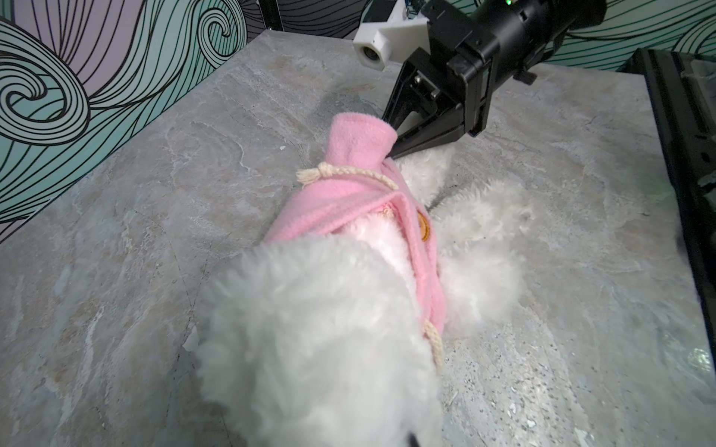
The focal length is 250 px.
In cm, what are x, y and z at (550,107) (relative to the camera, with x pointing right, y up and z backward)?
(28.4, 16.5, -35.9)

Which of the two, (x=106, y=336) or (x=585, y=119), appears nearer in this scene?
(x=106, y=336)

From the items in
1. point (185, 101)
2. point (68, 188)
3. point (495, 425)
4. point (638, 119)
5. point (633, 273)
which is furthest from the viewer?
point (185, 101)

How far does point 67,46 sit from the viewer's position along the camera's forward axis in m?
0.352

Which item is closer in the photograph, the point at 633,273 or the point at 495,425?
the point at 495,425

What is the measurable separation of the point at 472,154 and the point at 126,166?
49.0cm

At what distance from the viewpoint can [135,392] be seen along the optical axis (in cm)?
21.3

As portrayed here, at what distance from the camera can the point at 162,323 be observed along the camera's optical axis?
0.241 meters

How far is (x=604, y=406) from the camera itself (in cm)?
18.3

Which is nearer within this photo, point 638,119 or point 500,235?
point 500,235

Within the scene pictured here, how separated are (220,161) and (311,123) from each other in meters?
0.142

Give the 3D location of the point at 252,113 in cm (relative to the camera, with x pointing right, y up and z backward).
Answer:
(-16.4, 17.8, -41.1)

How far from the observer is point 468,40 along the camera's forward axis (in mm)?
165

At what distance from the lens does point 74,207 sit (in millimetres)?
335

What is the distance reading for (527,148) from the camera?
32.2 centimetres

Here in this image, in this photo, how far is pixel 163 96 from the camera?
0.468 m

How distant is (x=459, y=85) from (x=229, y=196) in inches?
10.97

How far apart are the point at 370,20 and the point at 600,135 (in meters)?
0.323

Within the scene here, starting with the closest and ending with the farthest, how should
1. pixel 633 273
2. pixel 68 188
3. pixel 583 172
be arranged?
pixel 633 273
pixel 583 172
pixel 68 188

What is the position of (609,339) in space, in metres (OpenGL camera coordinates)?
(0.210, -0.083, -0.205)

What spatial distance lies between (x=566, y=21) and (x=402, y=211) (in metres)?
0.200

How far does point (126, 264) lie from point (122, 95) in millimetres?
311

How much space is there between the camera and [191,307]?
0.249 metres
